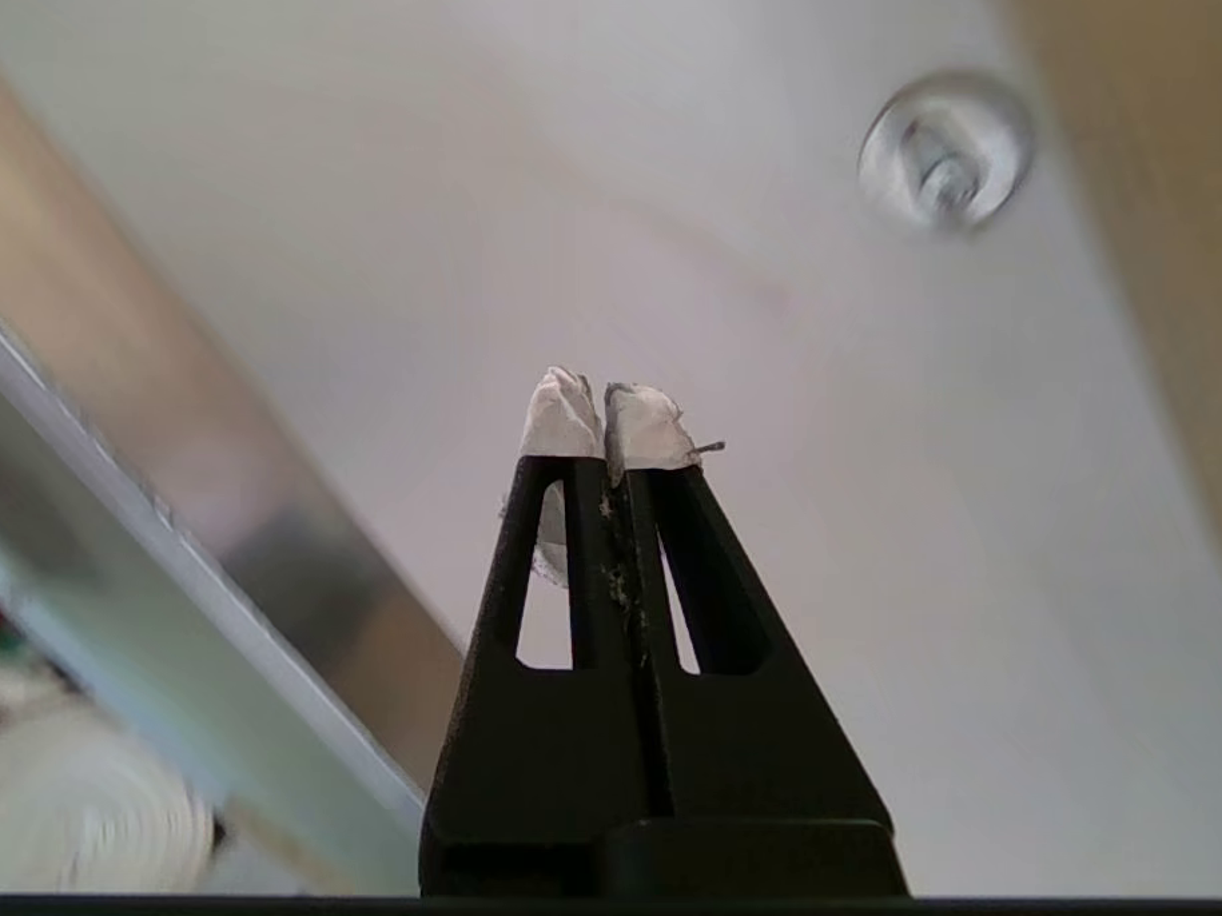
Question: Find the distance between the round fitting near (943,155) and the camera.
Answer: It's 312 millimeters away.

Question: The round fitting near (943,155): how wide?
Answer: 57 millimeters wide.

